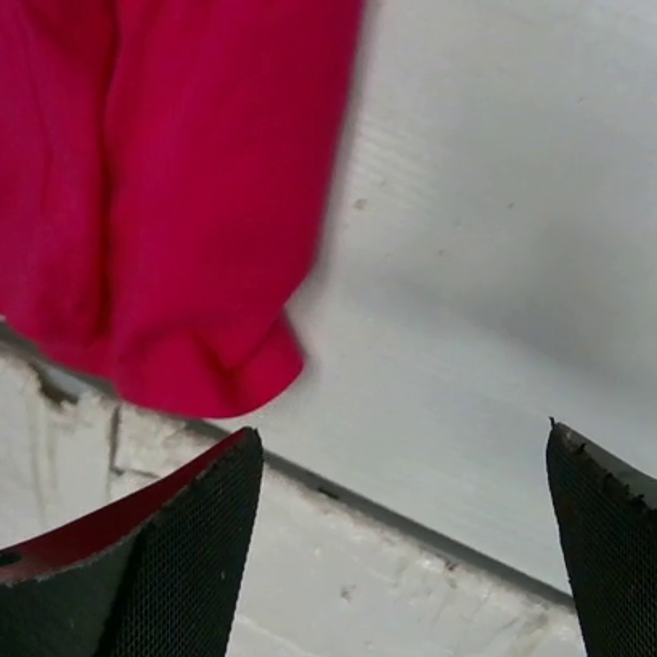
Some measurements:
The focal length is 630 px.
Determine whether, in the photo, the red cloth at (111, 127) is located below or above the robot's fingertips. Above.
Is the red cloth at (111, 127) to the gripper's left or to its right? Left.
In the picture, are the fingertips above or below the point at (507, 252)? Below.
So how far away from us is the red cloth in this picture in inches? 7.9 inches.
